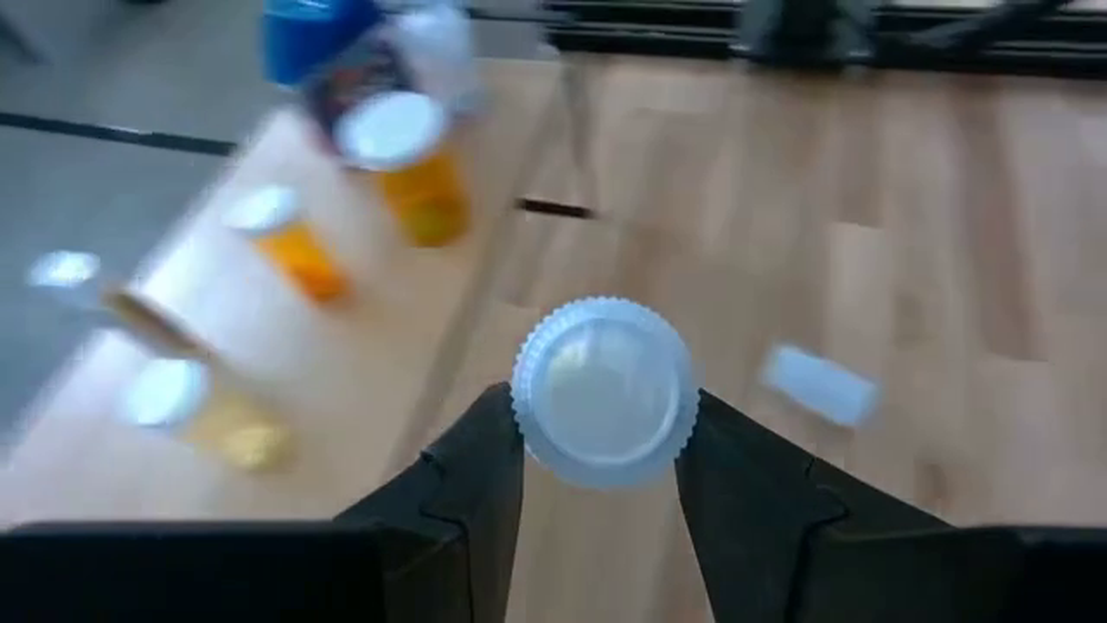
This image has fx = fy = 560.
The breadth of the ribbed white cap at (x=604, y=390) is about 3.1 cm.
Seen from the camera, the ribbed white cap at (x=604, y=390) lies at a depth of 9.1 cm.
